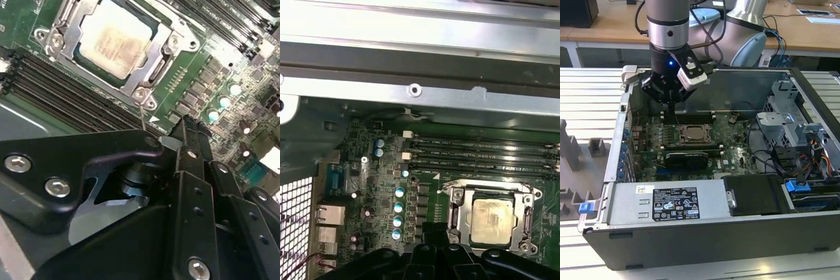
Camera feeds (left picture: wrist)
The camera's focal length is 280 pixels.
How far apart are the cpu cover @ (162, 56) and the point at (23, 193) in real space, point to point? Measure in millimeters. I'd say 158 mm.
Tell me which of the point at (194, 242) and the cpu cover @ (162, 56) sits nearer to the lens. Pretty sure it's the point at (194, 242).
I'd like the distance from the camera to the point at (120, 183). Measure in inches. The point at (120, 183) sits about 4.2 in away.
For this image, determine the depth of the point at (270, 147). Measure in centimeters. About 20.3 cm.
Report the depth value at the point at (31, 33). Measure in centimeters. It's about 21.0 cm away.
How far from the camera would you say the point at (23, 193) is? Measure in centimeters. Looks like 6.7 cm.
